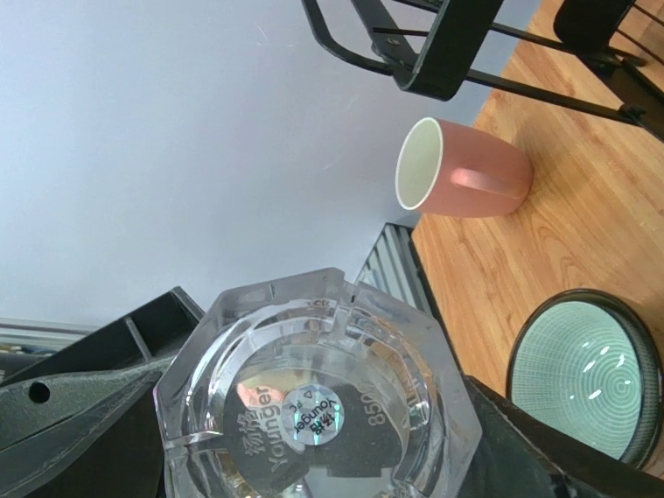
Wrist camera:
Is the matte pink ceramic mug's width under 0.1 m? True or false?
True
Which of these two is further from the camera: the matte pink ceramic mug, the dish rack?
matte pink ceramic mug
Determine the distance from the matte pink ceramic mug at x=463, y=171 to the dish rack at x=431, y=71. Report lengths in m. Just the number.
0.296
